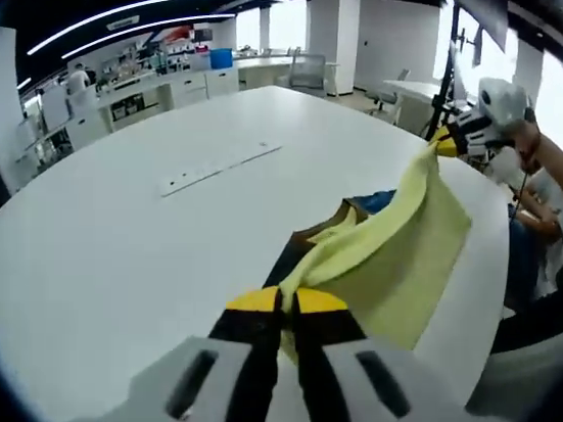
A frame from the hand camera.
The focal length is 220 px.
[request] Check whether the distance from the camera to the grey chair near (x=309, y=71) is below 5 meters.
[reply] yes
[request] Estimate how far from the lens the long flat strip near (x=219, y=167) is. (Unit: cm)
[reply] about 43.3 centimeters
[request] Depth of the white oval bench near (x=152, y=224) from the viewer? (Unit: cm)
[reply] about 31.1 centimeters
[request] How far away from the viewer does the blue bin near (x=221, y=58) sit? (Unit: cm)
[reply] about 196.4 centimeters
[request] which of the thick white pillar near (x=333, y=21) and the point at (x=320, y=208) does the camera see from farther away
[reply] the thick white pillar near (x=333, y=21)
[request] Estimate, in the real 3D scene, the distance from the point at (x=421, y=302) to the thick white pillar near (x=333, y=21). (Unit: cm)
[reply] about 441.6 centimeters
